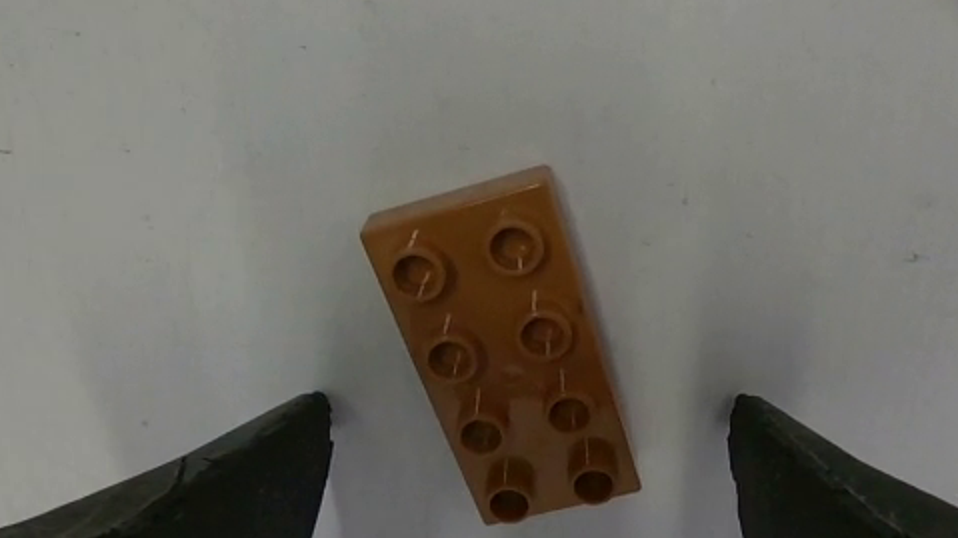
Right now, the brown-orange lego brick seen at <479, 269> is 3 centimetres from the gripper tips.
